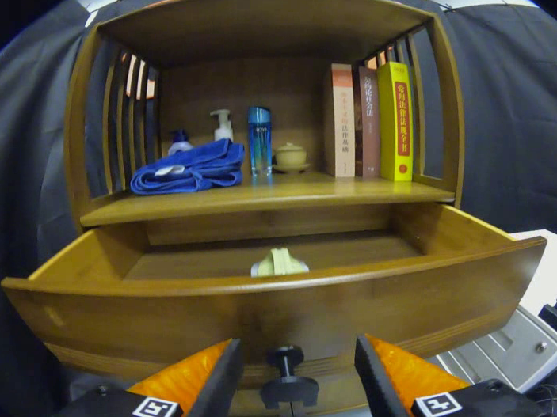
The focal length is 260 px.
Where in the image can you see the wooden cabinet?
(264, 24)

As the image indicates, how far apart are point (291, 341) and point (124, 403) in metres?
0.127

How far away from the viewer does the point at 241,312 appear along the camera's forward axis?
0.146m

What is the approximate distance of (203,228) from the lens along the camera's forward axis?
479mm

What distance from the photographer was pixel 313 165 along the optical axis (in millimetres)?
650

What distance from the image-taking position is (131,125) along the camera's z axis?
0.444 m

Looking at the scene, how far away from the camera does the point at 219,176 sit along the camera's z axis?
0.415 metres

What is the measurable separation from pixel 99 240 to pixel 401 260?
368 millimetres

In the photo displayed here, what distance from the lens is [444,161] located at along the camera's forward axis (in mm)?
333

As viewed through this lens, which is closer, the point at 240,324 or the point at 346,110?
the point at 240,324

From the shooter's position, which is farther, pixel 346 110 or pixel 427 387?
pixel 346 110

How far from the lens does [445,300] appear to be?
16.1cm

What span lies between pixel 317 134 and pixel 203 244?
41.1cm

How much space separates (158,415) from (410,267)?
0.546ft

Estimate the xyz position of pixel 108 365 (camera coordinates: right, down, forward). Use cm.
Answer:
(-15.9, 15.2, 15.2)

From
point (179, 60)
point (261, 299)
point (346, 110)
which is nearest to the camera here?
point (261, 299)

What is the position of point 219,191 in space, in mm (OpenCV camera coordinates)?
(-88, -30, 381)

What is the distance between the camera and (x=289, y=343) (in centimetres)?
15.5

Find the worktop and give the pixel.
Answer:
(256,200)
